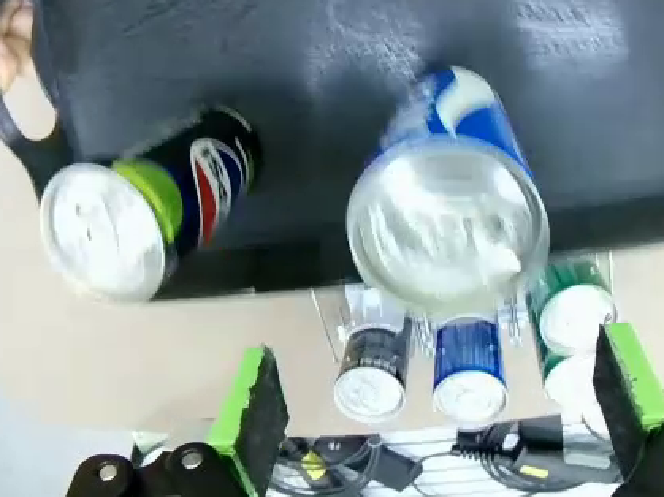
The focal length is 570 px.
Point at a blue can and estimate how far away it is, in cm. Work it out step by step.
Location: (468, 393)
Edge pixels: (435, 371), (503, 371)
Size in pixels = 503 - 435 = 68 px
Physical size ≈ 4.7 cm
Distance = focal length · physical size / size in pixels = 570 · 4.7 / 68 = 39.4 cm
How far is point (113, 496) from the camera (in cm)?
8.4
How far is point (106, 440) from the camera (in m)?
1.704
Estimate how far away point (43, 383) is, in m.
0.599
